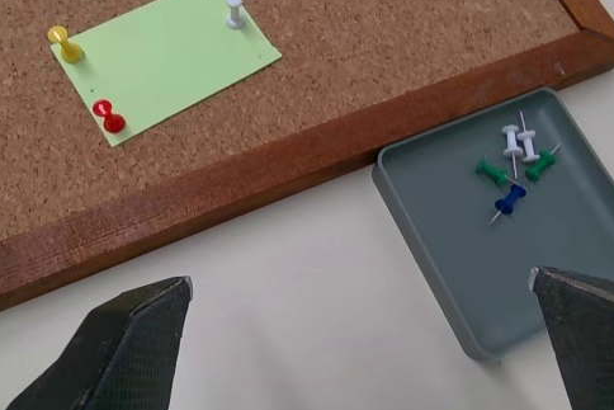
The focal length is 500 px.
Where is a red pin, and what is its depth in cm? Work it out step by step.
Position in the image: (114, 122)
Edge pixels: (95, 102), (119, 130)
Apparent size = √((119 − 95)² + (130 − 102)²) = 37 px
Physical size ≈ 1.3 cm
Depth = focal length × physical size ÷ apparent size = 500 × 1.3 ÷ 37 = 17.6 cm
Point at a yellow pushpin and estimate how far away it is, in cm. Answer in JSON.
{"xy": [72, 52], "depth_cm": 18.8}
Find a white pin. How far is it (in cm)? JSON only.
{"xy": [236, 20], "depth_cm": 20.5}
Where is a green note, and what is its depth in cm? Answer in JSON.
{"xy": [165, 55], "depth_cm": 19.8}
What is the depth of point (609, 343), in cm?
7.6
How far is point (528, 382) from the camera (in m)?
0.179
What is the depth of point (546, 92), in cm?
21.4
